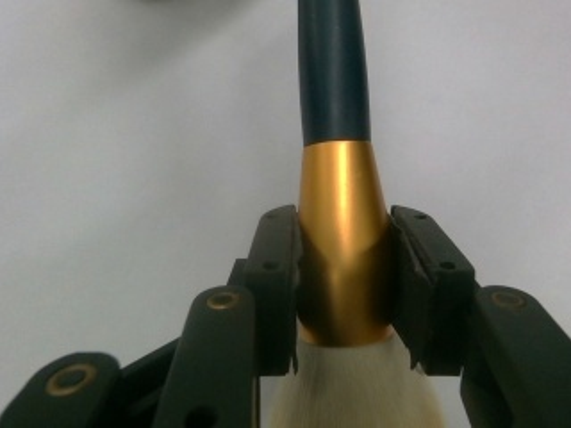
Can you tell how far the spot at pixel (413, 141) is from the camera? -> Around 16.7 centimeters.
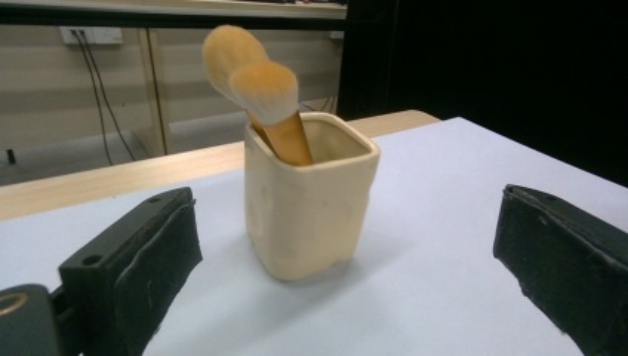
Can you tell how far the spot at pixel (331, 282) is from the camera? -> Around 26.1 centimeters.
